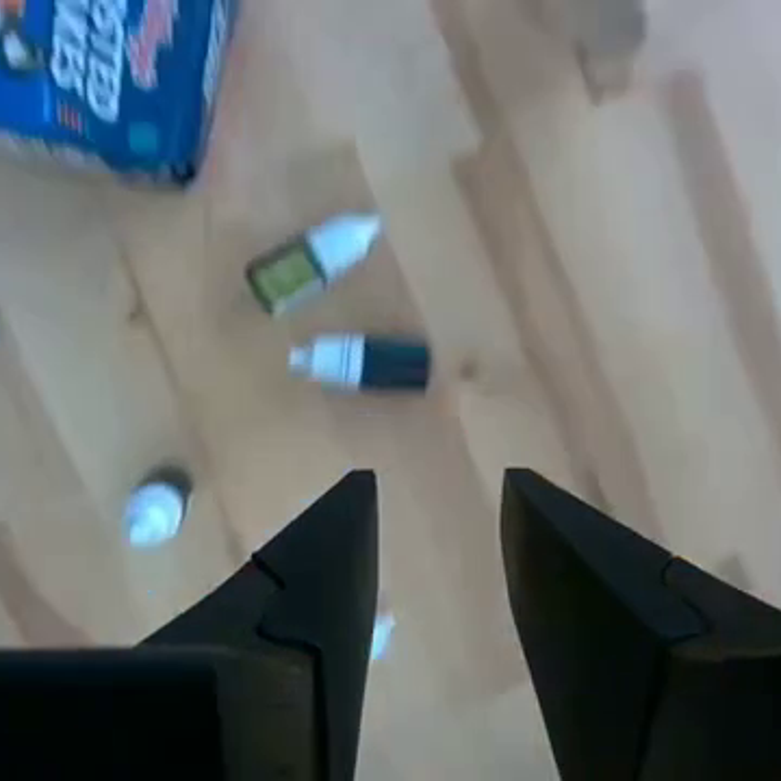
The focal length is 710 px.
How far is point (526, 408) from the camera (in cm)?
26.5
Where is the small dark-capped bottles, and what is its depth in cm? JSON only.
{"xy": [363, 363], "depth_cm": 24.0}
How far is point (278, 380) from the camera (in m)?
0.254
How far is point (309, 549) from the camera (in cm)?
7.7
